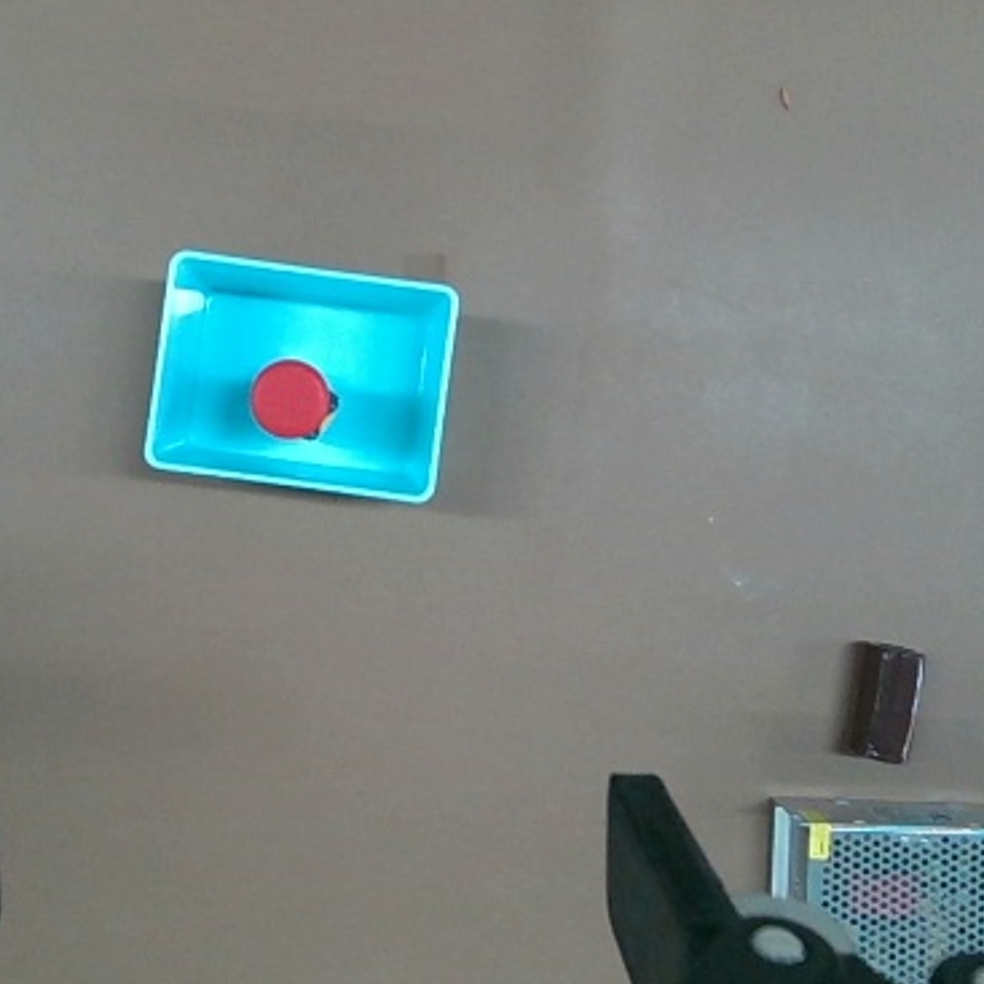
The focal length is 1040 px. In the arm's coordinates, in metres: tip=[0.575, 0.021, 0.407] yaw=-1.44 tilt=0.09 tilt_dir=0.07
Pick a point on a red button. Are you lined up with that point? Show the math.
Red button: at (290, 392)
Where the gripper would land: (353, 524)
Gap right in the image ≈ -0.028 m
Gap up in the image ≈ 0.072 m
Image right, in the arm's axes = (cos(yaw), sin(yaw)) = (cos(-1.44), sin(-1.44)) = (0.130, -0.991)
Image up, in the arm's axes = (-sin(yaw), cos(yaw)) = (0.991, 0.130)
Move = gap right * image right + gap up * image up = -0.028 * (0.130, -0.991) + 0.072 * (0.991, 0.130) = (0.068, 0.037) m
New position = tip + move = (0.575, 0.021) + (0.068, 0.037) = (0.643, 0.058) m
Length of the move = sqrt(0.068^2 + 0.037^2) = 0.077 m
Lined up (within 0.02 m)? 0.077 >= 0.02, so no
